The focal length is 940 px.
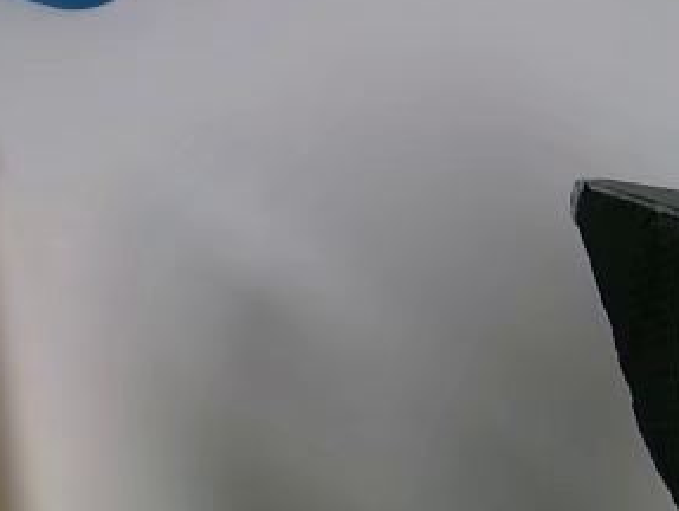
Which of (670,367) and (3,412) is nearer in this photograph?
(670,367)

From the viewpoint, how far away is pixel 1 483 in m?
0.164

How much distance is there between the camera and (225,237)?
0.643 ft

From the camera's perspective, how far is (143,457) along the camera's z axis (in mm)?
170

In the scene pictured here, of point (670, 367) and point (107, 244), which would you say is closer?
point (670, 367)

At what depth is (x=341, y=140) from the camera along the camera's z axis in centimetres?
21.2

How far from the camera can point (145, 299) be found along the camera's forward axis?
7.35 inches

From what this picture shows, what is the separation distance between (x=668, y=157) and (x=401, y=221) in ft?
0.204

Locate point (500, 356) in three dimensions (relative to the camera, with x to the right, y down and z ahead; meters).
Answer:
(0.030, 0.019, 0.187)

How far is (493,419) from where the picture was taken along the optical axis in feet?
0.589

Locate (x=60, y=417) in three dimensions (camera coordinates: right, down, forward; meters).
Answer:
(-0.052, 0.031, 0.172)

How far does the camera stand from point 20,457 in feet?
0.548

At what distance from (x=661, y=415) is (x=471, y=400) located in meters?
0.090

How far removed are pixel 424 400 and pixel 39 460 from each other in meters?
0.072

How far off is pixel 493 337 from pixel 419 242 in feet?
0.082

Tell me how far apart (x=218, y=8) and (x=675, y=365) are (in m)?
0.170

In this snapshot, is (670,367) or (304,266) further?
(304,266)

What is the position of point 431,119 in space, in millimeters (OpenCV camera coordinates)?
(20, -31, 217)

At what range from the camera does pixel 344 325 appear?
0.188m

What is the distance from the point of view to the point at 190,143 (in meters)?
0.208

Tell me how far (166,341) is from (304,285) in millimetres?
30
